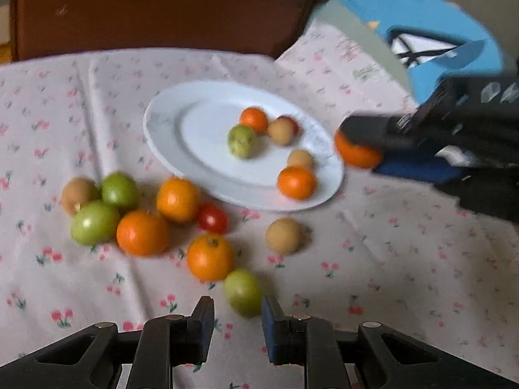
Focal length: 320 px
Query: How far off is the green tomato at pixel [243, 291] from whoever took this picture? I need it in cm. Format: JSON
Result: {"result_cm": 18.8}
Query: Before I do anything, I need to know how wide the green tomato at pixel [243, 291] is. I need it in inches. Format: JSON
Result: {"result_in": 0.9}
